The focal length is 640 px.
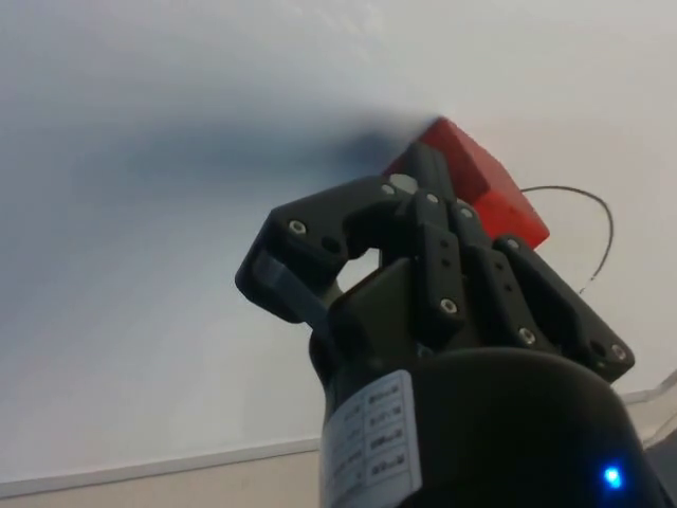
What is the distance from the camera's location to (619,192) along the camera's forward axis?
0.348 meters

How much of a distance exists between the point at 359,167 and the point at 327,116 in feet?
0.112

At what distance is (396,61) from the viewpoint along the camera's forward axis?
0.257 metres

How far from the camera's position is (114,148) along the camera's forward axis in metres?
0.252

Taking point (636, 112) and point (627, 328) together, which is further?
point (627, 328)

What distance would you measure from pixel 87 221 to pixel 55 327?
0.072 metres

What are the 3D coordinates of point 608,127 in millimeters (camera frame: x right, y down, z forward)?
(128, -66, 310)

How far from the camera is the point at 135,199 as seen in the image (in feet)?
0.895

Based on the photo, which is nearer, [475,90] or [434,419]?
[434,419]

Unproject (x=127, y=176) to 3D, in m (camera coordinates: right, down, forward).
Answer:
(-0.087, -0.036, 0.263)

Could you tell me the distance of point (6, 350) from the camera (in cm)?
31.9

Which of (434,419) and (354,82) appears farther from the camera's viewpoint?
(354,82)

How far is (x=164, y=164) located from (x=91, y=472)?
0.843 feet

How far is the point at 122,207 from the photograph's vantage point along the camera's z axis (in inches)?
10.79

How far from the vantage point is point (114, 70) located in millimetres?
229

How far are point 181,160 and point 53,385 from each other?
0.165 meters

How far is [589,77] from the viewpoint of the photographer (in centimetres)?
28.6
